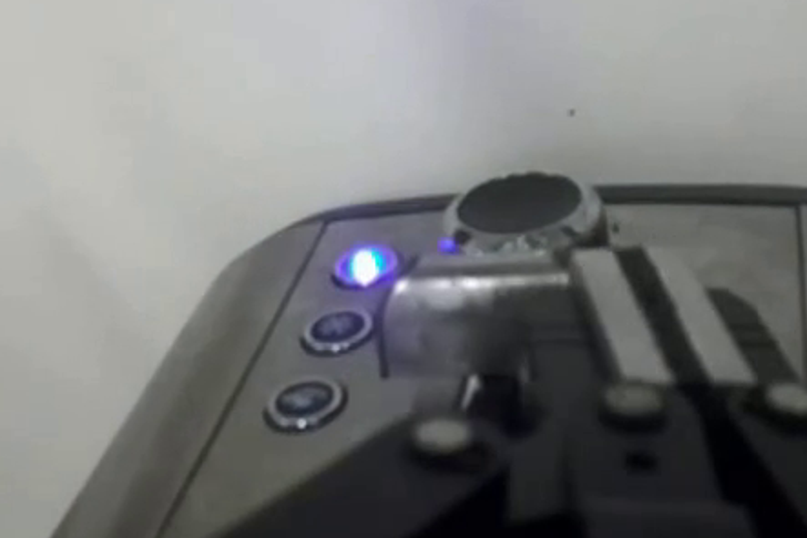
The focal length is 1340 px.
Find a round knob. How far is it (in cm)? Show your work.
Location: (529, 214)
Edges: (446, 215), (602, 209)
Apparent span = sqrt((602 - 446)^2 + (215 - 209)^2) = 156 px
Actual span: about 2.3 cm
Depth = focal length * actual span / apparent span = 1340 * 2.3 / 156 = 19.8 cm
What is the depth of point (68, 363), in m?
0.31
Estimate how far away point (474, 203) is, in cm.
20.5
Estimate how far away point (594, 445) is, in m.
0.12
